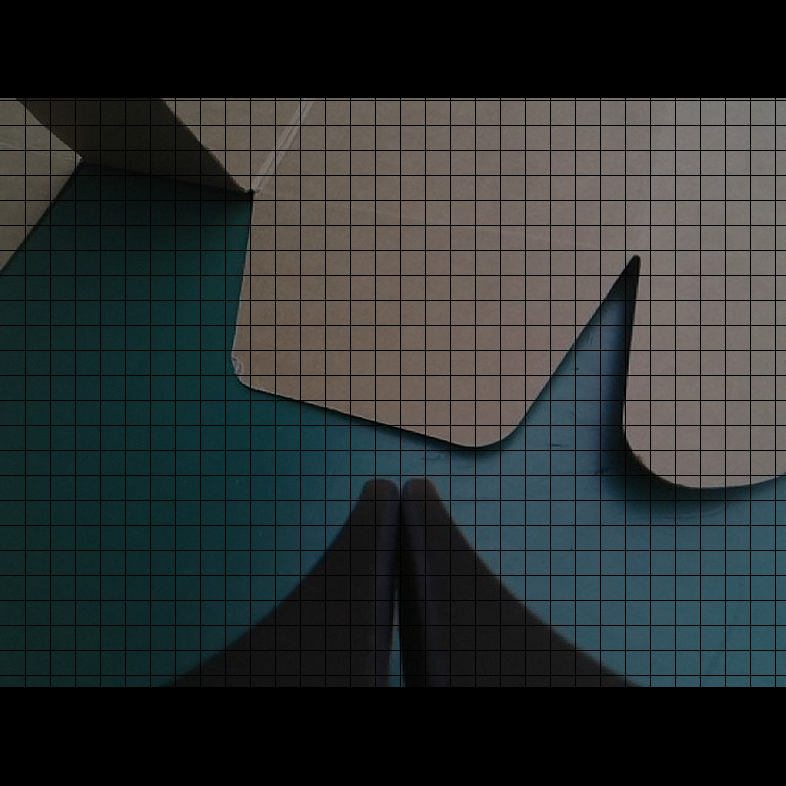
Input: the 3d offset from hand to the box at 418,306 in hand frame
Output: Right: 10 millimeters, up: 3 millimeters and forward: 153 millimeters
